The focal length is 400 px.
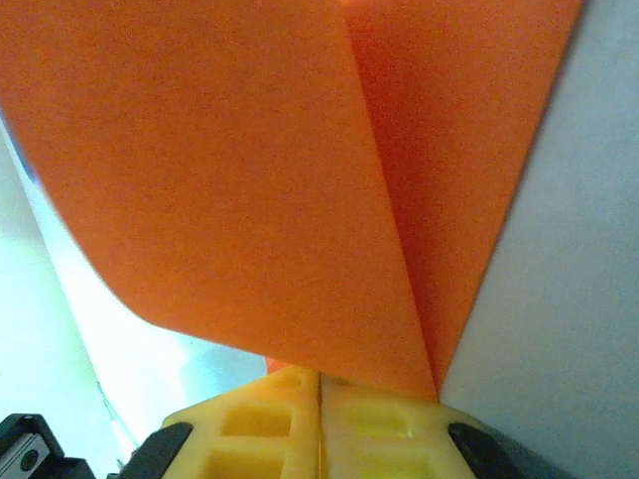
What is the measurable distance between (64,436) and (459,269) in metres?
0.787

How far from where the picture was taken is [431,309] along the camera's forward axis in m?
0.068

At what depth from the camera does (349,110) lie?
6.7 centimetres

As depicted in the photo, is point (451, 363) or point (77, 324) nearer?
point (451, 363)

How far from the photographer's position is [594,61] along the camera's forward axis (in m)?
0.039

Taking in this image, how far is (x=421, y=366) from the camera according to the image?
7.4 cm

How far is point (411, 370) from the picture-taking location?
7.4 cm

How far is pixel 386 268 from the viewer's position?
73 mm

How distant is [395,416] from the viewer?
71mm

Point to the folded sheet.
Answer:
[229,168]

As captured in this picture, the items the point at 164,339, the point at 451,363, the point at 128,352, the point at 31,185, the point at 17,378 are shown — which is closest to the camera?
the point at 451,363

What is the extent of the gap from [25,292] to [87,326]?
0.163m

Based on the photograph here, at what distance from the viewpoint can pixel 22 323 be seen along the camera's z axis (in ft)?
1.918

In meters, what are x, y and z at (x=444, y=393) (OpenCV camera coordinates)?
(0.022, 0.027, 0.070)

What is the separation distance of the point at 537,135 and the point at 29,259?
707 millimetres

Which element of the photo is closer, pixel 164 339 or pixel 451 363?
pixel 451 363

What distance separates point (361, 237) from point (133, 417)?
0.467 metres

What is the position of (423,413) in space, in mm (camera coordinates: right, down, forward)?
(18, 30, 67)
